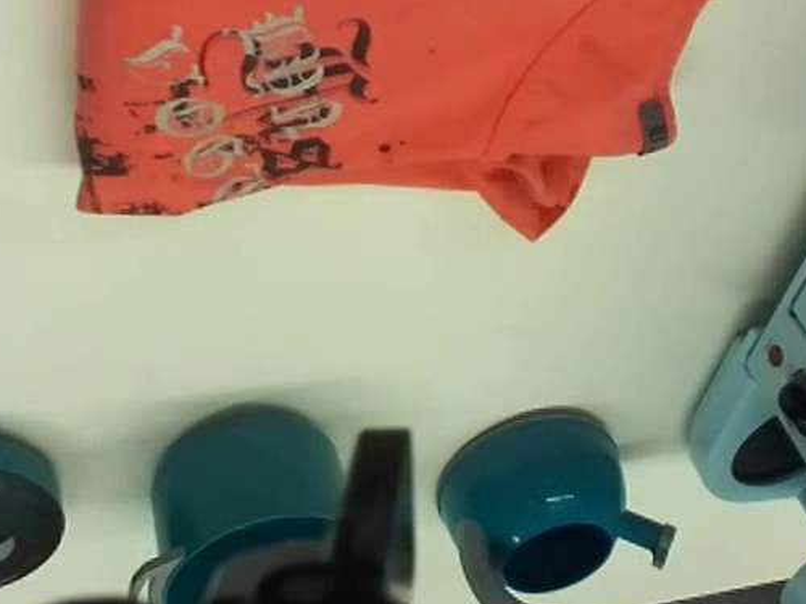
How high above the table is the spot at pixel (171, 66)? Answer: 4.7 cm
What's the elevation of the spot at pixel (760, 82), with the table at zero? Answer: 0.0 cm
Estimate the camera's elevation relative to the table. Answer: 42.7 cm
